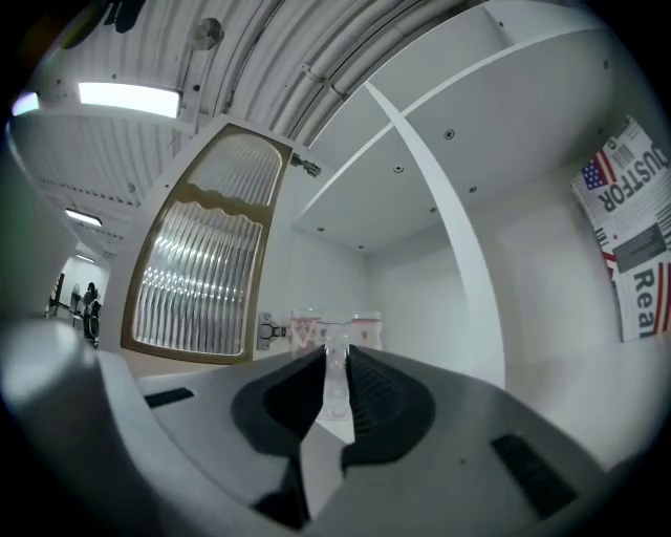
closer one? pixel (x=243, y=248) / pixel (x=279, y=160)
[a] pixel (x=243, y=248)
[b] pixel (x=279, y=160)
a
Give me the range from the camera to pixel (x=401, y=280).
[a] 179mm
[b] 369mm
b
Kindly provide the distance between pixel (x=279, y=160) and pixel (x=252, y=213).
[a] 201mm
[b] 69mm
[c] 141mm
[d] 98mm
a
